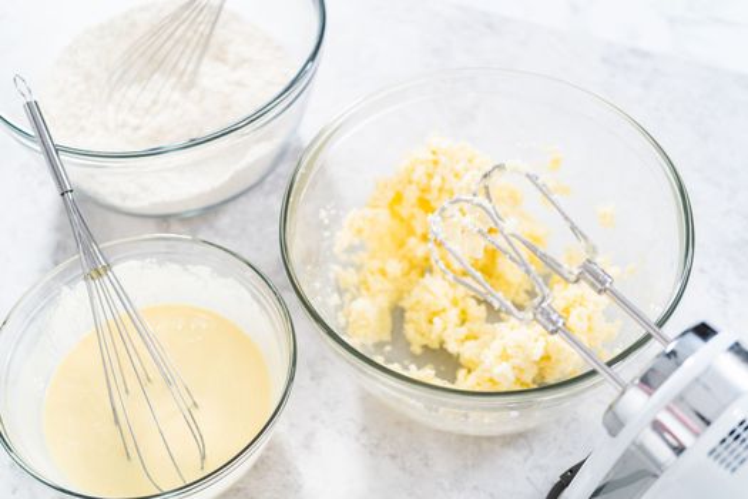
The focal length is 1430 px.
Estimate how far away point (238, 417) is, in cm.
84.4
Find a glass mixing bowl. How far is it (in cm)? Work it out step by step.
Position in the image: (497, 134)
Edges: (281, 237), (686, 197)
Apparent size = √((686 − 281)² + (237 − 197)²) = 407 px
Real size ≈ 25.9 cm
Depth = focal length × real size / apparent size = 1430 × 25.9 / 407 = 91.0 cm
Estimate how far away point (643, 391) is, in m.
0.67
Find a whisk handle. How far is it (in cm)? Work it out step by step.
Position in the image: (44, 137)
Edges: (17, 76), (67, 193)
Apparent size = √((67 − 17)² + (193 − 76)²) = 127 px
Real size ≈ 7.2 cm
Depth = focal length × real size / apparent size = 1430 × 7.2 / 127 = 81.1 cm
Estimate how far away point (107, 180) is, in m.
0.91
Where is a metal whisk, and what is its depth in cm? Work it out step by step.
Position in the image: (120, 330)
Edges: (17, 76), (183, 481)
Apparent size = √((183 − 17)² + (481 − 76)²) = 438 px
Real size ≈ 26.3 cm
Depth = focal length × real size / apparent size = 1430 × 26.3 / 438 = 85.9 cm
